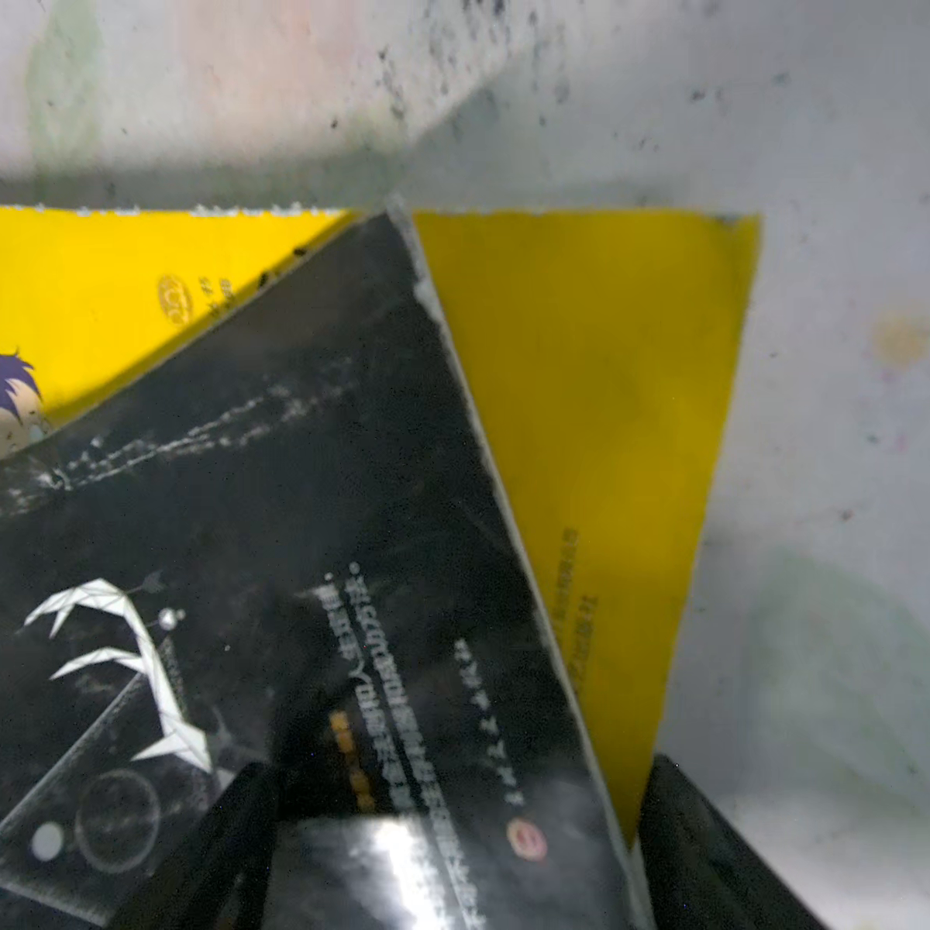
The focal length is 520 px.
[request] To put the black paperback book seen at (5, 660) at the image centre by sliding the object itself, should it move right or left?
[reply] Right.
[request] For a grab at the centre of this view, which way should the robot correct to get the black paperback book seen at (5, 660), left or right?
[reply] Left.
